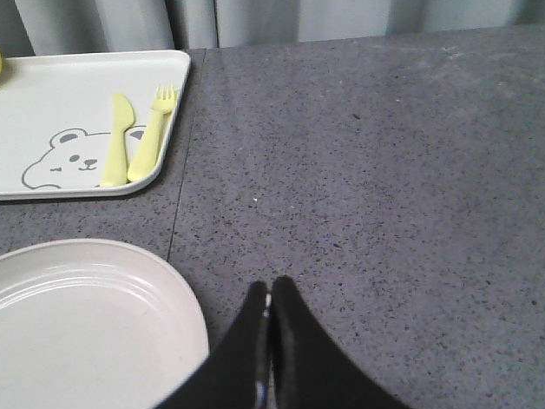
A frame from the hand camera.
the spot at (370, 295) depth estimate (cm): 28.1
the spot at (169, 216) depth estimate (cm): 34.3
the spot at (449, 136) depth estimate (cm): 40.4
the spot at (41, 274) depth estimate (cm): 29.2
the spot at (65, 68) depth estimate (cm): 53.8
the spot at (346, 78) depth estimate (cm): 49.5
